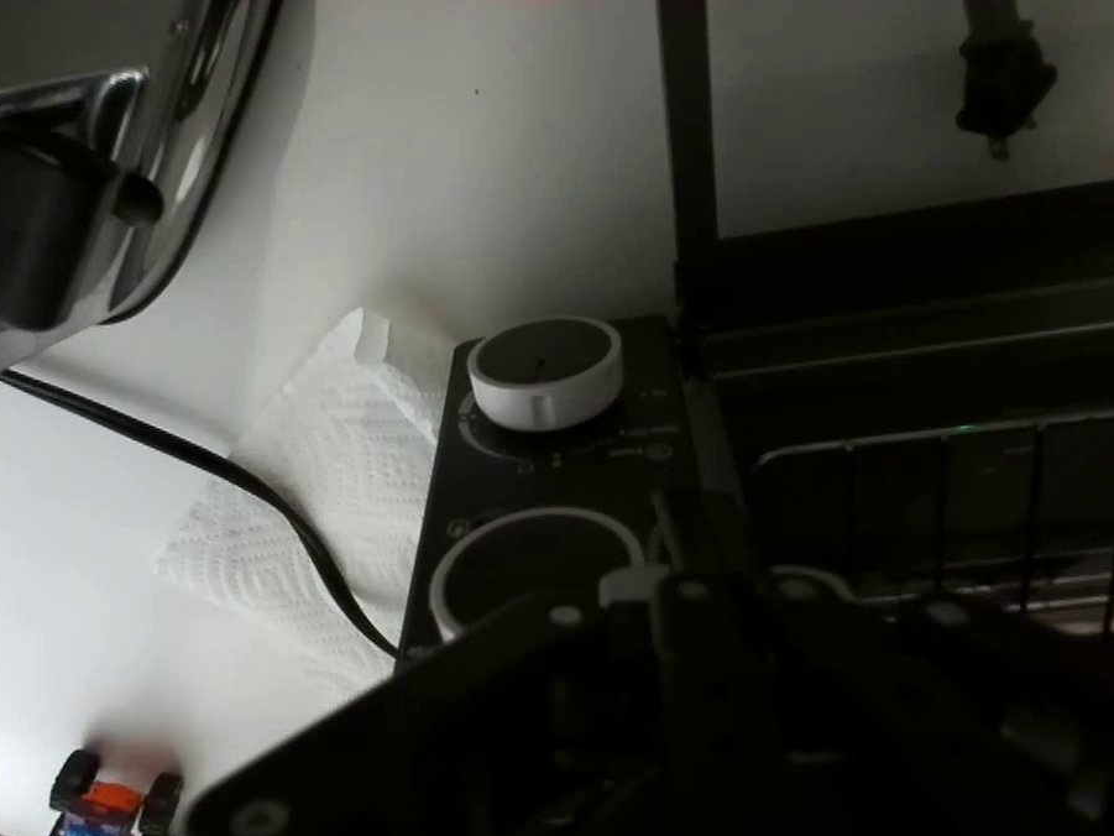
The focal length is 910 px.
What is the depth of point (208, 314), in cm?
31.8
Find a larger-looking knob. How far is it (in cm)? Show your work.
Pixel: (544, 369)
Endpoints: (472, 389), (622, 362)
Span in the image = sqrt((622 - 472)^2 + (389 - 362)^2) = 152 px
Real span ≈ 4.0 cm
Distance from the camera = focal length * real span / span in the image = 910 * 4.0 / 152 = 23.9 cm
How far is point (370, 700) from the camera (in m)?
0.104
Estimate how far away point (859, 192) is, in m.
0.282
